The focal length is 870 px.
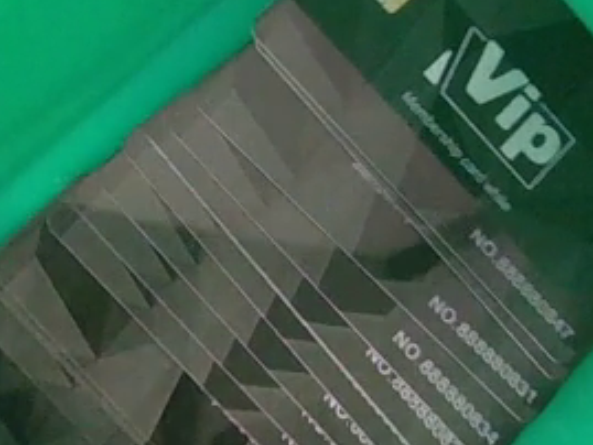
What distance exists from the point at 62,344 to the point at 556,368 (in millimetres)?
92

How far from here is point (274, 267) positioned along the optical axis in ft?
0.515

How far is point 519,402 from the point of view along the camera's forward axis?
161 millimetres

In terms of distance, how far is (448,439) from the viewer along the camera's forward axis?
0.523ft

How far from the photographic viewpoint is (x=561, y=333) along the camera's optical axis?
0.162 meters

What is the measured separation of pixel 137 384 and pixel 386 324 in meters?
0.046

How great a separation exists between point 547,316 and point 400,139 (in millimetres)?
44

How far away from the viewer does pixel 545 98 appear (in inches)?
6.41

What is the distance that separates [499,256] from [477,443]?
1.41 inches

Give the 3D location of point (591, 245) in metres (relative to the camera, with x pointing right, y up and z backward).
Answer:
(0.058, -0.005, -0.163)

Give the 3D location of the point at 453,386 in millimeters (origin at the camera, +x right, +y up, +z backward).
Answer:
(30, -31, -160)

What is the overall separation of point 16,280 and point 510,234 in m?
0.091

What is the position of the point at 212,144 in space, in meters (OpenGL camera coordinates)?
(-0.014, 0.014, -0.156)

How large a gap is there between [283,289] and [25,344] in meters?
0.046

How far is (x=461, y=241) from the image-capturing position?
16.0cm

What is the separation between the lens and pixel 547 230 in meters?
0.162

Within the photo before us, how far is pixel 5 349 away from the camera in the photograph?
0.152 metres

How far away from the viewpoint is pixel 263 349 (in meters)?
0.156
